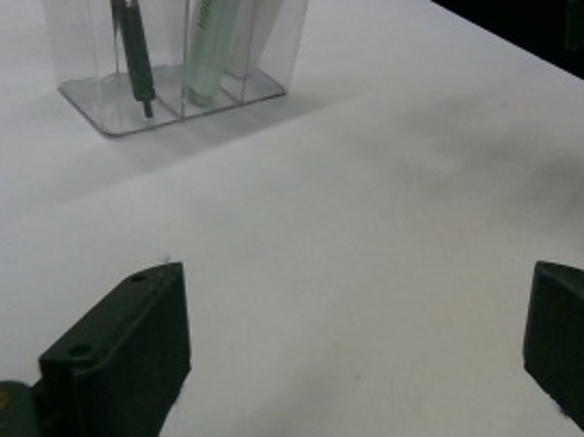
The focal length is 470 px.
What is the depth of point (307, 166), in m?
0.258
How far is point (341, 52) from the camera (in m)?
0.380
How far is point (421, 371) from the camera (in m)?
0.182
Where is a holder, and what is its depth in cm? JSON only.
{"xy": [95, 63], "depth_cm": 20.6}
